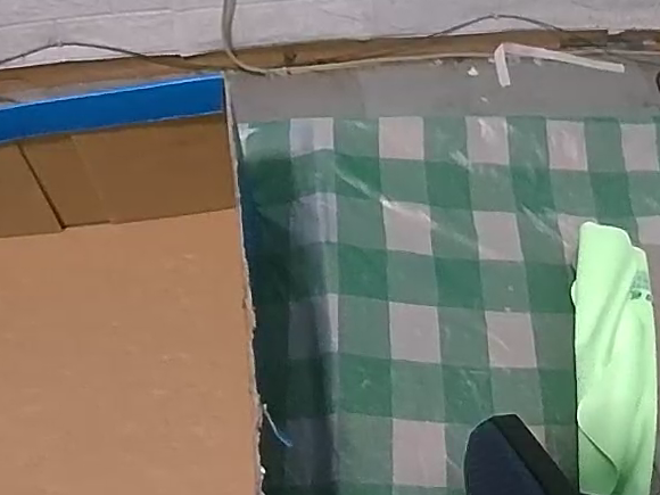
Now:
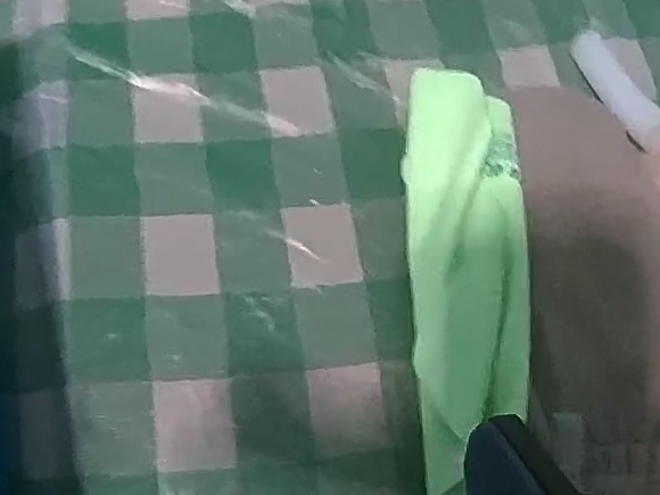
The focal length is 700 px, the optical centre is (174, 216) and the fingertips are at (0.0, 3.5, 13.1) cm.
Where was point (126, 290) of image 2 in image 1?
[378, 352]
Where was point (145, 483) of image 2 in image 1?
[383, 490]
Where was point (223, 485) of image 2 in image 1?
out of view
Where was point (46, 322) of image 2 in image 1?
[315, 368]
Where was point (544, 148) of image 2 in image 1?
out of view
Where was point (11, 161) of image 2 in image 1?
[288, 247]
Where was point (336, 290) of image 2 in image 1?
[519, 372]
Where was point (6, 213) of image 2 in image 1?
[281, 286]
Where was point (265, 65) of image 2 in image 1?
[477, 207]
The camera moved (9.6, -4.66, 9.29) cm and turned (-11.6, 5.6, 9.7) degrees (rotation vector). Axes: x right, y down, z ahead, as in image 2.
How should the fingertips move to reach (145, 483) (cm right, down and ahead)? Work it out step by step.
Same point in image 1: (383, 490)
Lens distortion: too large to triangulate
Estimated depth ≈ 24.6 cm
Right of the camera ≈ -1.1 cm
Down from the camera ≈ 9.9 cm
Offset = (right, down, depth) − fingertips = (-1.1, 9.9, 24.6) − (0.0, 3.5, 13.1) = (-1.1, 6.4, 11.5) cm
If I closed now, would that point be between the fingertips? no
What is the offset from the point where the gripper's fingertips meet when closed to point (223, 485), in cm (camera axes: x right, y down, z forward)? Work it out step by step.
Same point in image 1: out of view, so can't triangulate
Estimated depth ≈ 24.7 cm
Right of the camera ≈ 1.8 cm
Down from the camera ≈ 10.0 cm
Offset = (right, down, depth) − fingertips = (1.8, 10.0, 24.7) − (0.0, 3.5, 13.1) = (1.8, 6.5, 11.6) cm
If I closed now, would that point be between the fingertips? no
